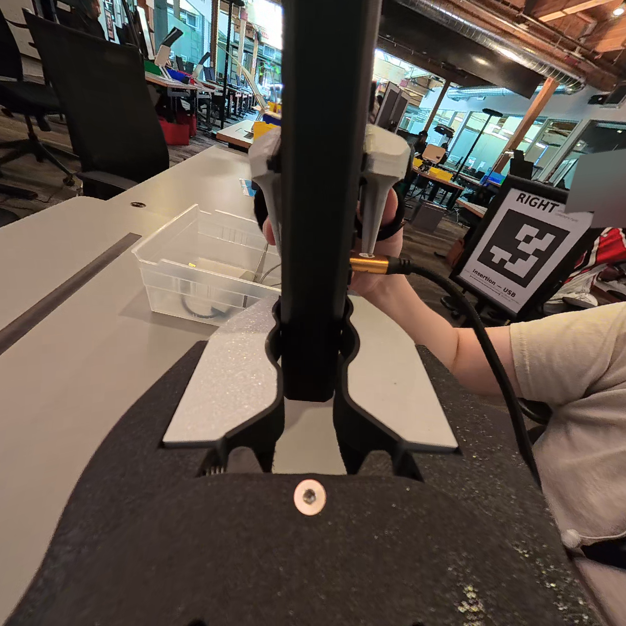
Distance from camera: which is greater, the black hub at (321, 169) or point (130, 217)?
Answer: point (130, 217)
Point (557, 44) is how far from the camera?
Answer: approximately 425.2 centimetres
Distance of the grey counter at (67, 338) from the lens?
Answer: approximately 31.9 centimetres
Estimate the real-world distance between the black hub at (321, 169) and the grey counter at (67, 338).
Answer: approximately 39.2 centimetres
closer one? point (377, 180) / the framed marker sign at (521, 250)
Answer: point (377, 180)
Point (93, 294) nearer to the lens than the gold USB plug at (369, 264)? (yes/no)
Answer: no
